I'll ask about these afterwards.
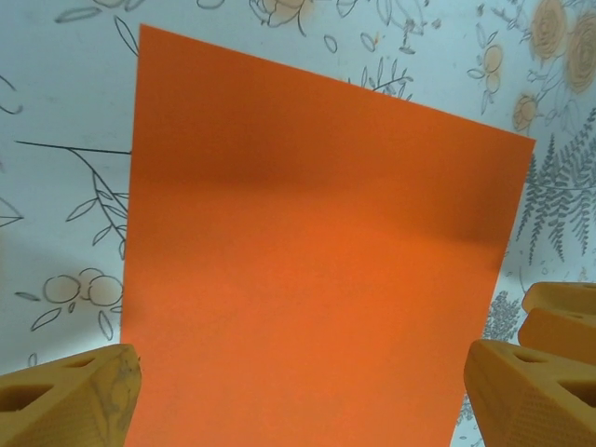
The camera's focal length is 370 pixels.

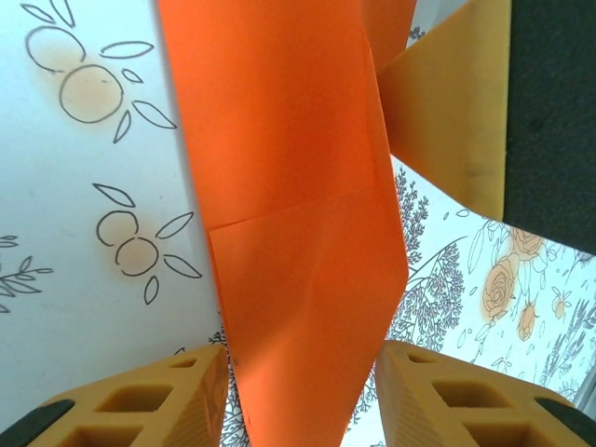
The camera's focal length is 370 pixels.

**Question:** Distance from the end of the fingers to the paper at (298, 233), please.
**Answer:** About 3.3cm

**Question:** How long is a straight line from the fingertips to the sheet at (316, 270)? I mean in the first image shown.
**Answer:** About 5.0cm

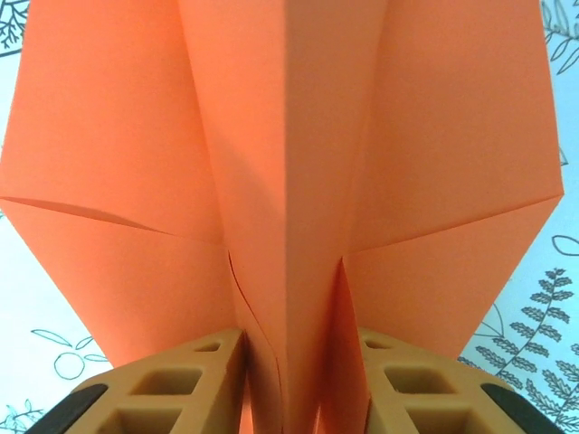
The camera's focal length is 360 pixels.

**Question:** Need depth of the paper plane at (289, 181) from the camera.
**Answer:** About 6.3cm

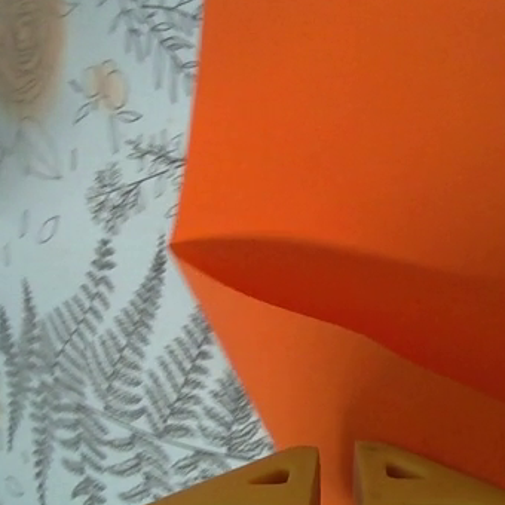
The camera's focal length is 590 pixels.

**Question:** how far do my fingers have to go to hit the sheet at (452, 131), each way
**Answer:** 1.9cm right, 4.9cm up and 2.6cm forward

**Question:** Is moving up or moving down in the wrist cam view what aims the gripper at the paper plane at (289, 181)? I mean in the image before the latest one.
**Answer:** Up

